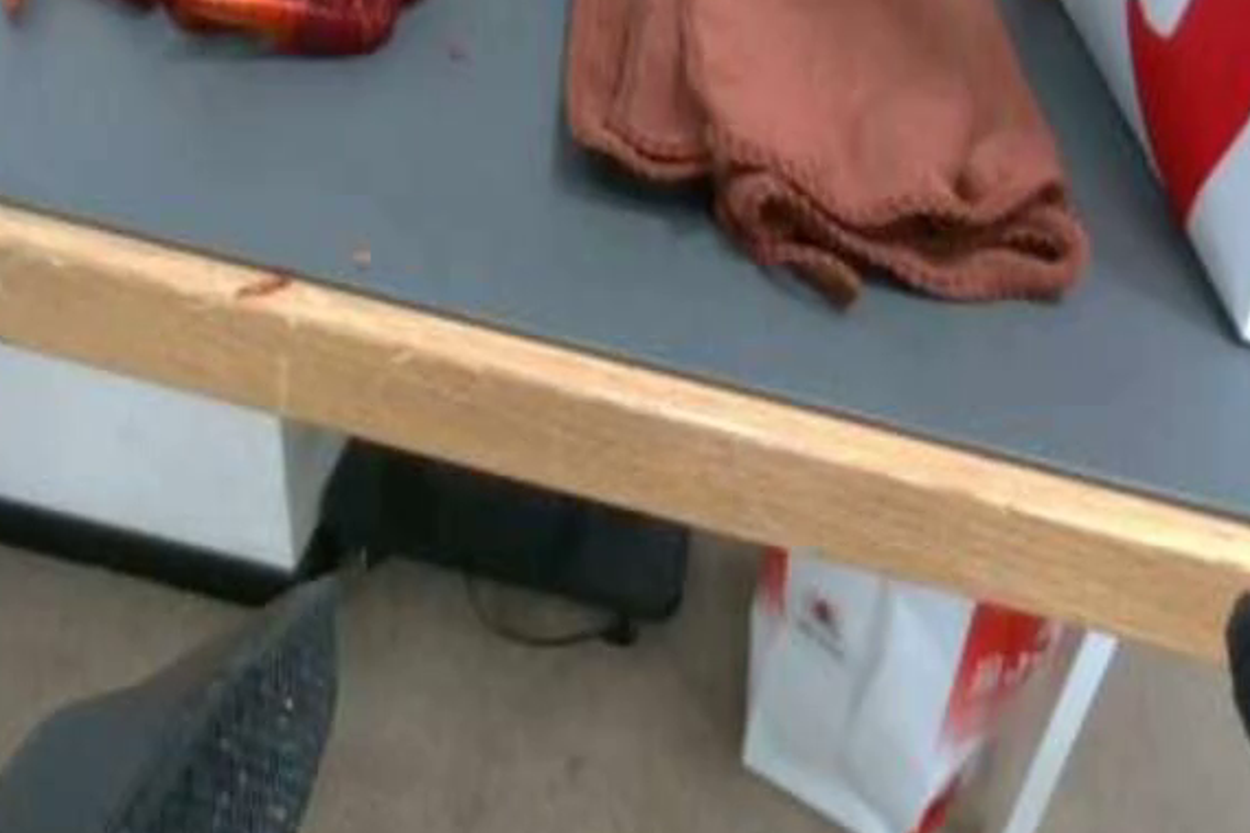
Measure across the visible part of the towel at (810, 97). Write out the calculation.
Actual span ≈ 14.6 cm
Opposite edges: (571, 30), (1060, 169)
Apparent span = √((1060 − 571)² + (169 − 30)²) = 508 px
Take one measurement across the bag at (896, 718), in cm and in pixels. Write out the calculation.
Actual span ≈ 24.6 cm
Opposite edges: (748, 678), (983, 743)
Apparent span = √((983 − 748)² + (743 − 678)²) = 244 px
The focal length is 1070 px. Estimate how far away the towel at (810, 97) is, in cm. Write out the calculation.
Distance from the camera = focal length × actual span ÷ apparent span = 1070 × 14.6 ÷ 508 = 30.8 cm
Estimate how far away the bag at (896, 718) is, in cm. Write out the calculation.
Distance from the camera = focal length × actual span ÷ apparent span = 1070 × 24.6 ÷ 244 = 107.9 cm
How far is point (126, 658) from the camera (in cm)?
114.4
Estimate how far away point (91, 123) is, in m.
0.268
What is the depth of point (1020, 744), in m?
1.096
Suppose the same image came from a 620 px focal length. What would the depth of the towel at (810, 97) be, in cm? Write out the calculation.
Distance from the camera = focal length × actual span ÷ apparent span = 620 × 14.6 ÷ 508 = 17.8 cm
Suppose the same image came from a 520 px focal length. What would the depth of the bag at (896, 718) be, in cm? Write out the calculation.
Distance from the camera = focal length × actual span ÷ apparent span = 520 × 24.6 ÷ 244 = 52.4 cm
